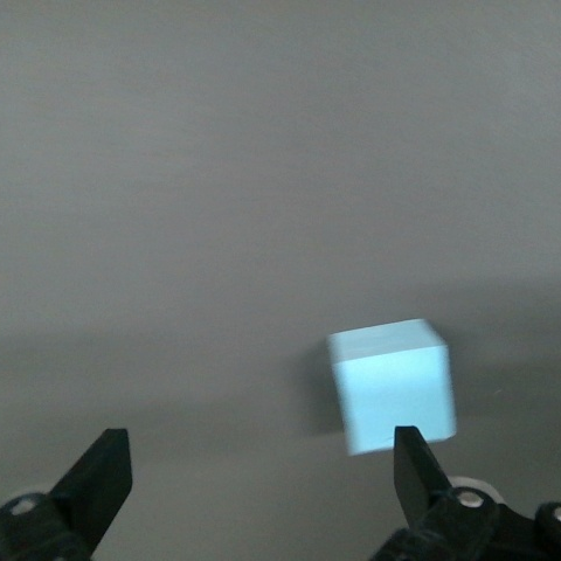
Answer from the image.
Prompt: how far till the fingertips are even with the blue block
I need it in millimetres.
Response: 101 millimeters from the fingertips.

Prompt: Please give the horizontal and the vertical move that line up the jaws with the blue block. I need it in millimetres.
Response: Jog 68 millimeters right and 5 millimeters up.

